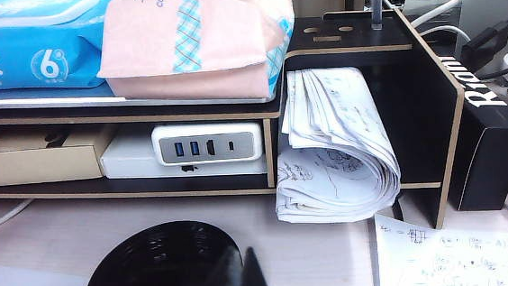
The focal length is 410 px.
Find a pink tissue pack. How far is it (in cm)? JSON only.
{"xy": [200, 27], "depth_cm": 26.4}
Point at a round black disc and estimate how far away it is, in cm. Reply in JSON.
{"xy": [160, 267], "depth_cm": 30.0}
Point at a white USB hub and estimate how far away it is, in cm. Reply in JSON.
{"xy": [206, 145], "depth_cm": 29.8}
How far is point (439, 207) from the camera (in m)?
0.317
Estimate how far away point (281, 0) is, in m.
0.340
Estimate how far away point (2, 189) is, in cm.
32.4
